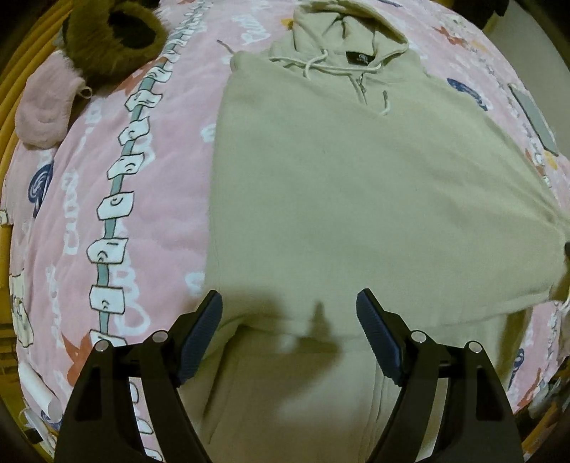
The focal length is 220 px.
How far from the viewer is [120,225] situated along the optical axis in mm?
218

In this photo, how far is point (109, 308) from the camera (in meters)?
0.19

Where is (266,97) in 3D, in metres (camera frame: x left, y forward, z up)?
(0.025, 0.230, 0.170)

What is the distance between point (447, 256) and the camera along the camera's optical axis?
7.95 inches

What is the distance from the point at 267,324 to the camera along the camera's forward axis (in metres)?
0.19

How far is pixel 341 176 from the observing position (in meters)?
0.22

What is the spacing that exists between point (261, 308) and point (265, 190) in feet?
0.37

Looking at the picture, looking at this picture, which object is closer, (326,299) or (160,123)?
(326,299)

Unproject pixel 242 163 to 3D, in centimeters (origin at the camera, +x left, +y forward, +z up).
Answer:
(4.6, 21.8, 7.6)

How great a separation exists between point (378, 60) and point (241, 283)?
1.230ft

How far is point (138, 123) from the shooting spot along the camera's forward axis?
0.799 feet

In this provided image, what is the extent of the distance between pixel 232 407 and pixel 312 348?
106 millimetres

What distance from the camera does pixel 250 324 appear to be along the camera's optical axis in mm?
184

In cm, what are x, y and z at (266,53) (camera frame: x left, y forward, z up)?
(3.2, 25.7, 28.8)

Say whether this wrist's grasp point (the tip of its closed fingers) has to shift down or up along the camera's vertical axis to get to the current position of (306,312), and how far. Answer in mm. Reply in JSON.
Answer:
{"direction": "down", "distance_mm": 35}

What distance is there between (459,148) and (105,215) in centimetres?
51.0

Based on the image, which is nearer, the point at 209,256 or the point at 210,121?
the point at 209,256

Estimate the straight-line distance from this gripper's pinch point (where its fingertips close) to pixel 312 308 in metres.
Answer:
0.07

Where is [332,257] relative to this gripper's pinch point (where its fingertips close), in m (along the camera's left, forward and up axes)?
(-0.044, 0.074, 0.014)

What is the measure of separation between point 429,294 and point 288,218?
17.2cm

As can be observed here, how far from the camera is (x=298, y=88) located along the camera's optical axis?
240mm

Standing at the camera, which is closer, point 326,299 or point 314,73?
point 326,299

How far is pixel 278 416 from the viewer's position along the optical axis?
0.546 feet

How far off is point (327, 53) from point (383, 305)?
0.36 m

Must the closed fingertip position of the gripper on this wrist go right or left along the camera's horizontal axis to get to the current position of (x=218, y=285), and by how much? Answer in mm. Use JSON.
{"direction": "left", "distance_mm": 61}
